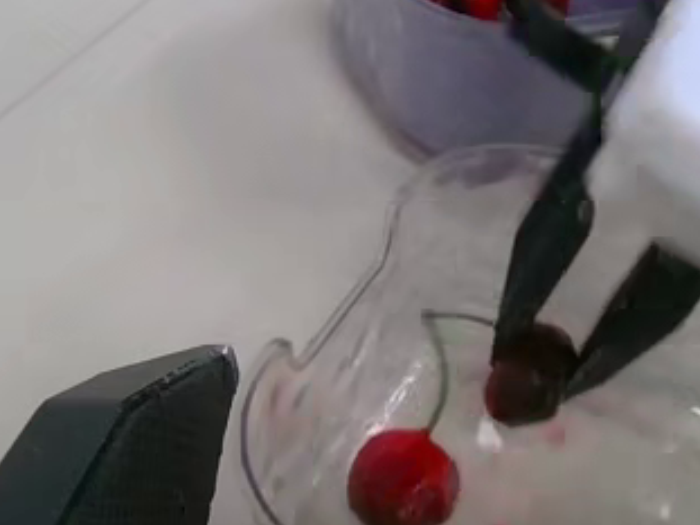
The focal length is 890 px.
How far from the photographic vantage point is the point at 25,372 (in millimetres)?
284

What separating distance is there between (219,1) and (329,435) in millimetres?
269

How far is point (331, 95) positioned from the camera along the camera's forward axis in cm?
40.2

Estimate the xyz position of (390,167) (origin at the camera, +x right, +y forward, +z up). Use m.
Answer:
(0.017, 0.366, 0.038)

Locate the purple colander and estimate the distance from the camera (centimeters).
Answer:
(415, 39), 33.0 centimeters

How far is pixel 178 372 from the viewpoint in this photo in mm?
88

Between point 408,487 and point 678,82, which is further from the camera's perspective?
point 408,487

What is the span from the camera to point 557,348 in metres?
0.260

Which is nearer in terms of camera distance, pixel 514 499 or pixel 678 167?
pixel 678 167

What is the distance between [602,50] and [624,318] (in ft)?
0.257

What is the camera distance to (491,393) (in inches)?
10.68

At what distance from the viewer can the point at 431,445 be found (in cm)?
25.6

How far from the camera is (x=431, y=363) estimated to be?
29.0 cm

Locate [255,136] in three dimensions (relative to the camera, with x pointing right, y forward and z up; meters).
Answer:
(-0.038, 0.378, 0.052)

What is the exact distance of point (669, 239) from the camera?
138mm

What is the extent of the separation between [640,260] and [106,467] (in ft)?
0.615
